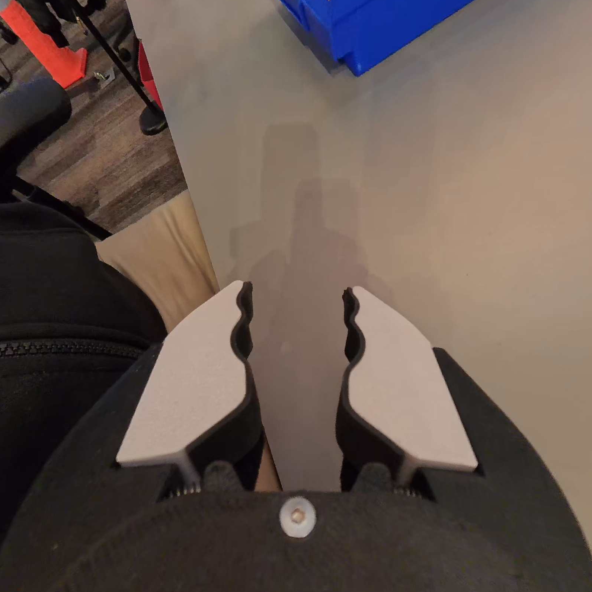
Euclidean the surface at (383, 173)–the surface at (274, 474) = 9.1 inches
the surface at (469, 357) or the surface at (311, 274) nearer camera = the surface at (469, 357)
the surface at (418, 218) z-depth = 8.4 inches
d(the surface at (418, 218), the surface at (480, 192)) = 1.6 inches
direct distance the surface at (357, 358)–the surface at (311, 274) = 5.7 inches
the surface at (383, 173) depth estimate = 9.3 inches
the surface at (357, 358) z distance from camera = 3.4 inches
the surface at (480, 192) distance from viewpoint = 8.1 inches
